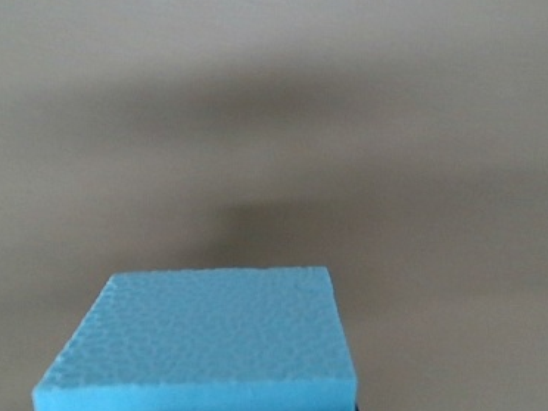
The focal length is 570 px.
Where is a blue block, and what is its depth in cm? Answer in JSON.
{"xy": [215, 373], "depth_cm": 10.7}
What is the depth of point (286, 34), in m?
0.242
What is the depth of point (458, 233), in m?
0.271
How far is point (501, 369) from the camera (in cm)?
29.5
